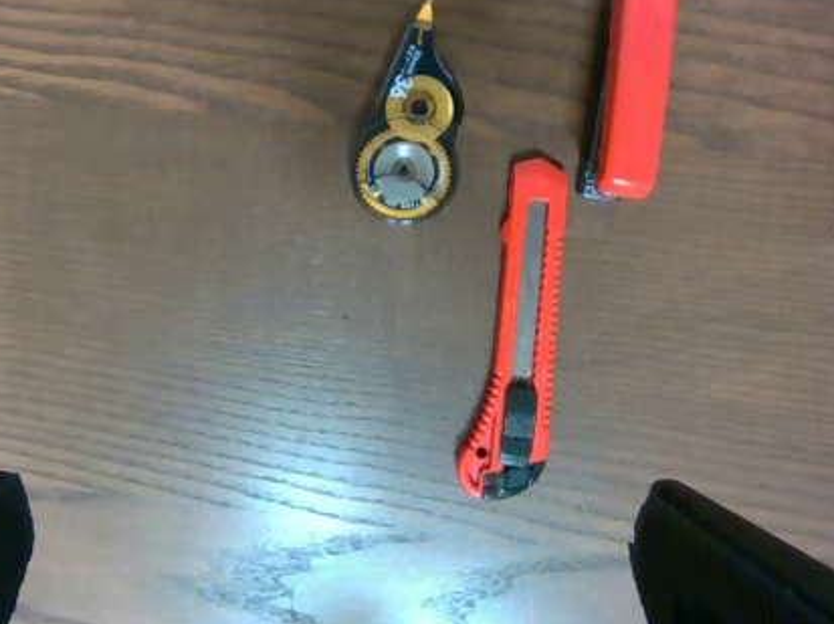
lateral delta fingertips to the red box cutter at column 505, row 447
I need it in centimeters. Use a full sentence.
For the fingers to line up with the red box cutter at column 505, row 447, the hand should shift 7.7 cm to the right.
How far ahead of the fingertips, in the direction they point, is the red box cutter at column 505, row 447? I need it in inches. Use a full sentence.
Looking down the gripper's axis, the fingertips are behind the red box cutter at column 505, row 447 by 5.9 in.
